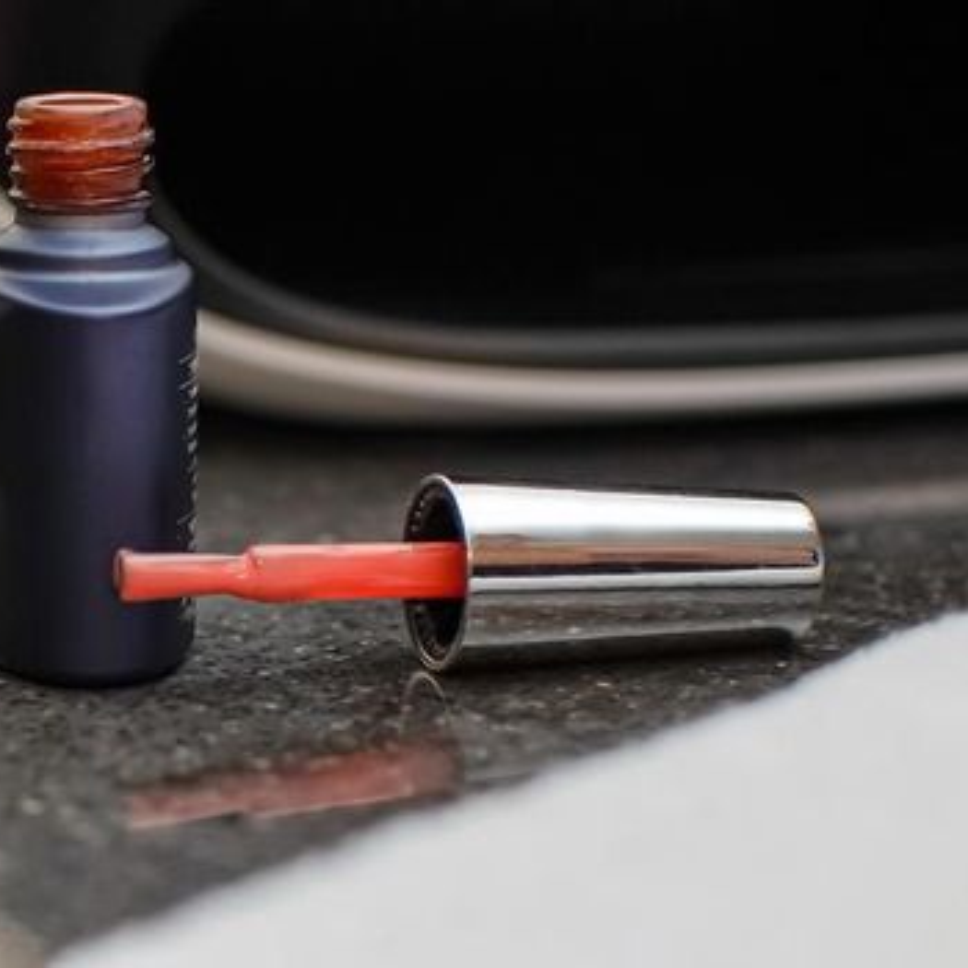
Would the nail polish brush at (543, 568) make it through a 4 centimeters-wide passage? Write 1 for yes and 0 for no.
1
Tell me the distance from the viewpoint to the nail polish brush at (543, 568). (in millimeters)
About 466 millimeters.
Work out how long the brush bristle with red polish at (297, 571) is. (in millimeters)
Around 36 millimeters long.
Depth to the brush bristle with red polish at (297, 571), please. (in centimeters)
The brush bristle with red polish at (297, 571) sits about 47 centimeters away.
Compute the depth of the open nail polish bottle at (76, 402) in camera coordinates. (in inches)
Depth: 18 inches.
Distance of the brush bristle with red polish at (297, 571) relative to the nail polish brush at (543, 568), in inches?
roughly 1 inch
